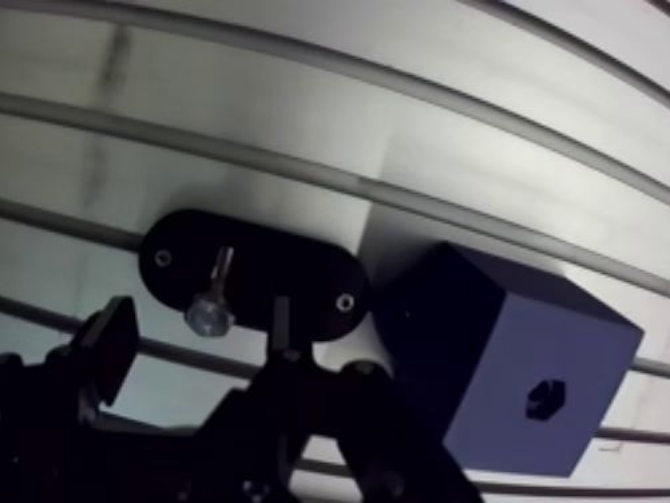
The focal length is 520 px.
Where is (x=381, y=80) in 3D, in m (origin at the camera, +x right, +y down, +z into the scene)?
(0.021, -0.076, 0.218)

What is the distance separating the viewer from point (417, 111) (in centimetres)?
21.9

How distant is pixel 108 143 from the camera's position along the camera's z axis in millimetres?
206

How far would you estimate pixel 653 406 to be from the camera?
0.284 meters

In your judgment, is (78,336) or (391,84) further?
(391,84)

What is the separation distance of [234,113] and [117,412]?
0.532 feet

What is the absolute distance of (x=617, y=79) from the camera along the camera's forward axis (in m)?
0.224

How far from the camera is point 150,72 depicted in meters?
0.200

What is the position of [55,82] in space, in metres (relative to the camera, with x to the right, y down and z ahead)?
(-0.123, -0.077, 0.195)

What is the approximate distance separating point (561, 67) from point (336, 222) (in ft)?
0.439

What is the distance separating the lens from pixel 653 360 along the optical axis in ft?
0.896

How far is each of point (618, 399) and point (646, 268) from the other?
3.37 inches

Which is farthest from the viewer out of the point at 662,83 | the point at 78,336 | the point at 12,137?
the point at 662,83

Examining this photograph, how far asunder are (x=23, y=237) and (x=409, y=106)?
7.46 inches

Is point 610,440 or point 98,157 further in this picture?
point 610,440

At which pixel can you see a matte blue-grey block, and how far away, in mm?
(492,335), 172 mm

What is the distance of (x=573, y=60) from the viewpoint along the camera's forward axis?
219 mm

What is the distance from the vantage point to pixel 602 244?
247 millimetres
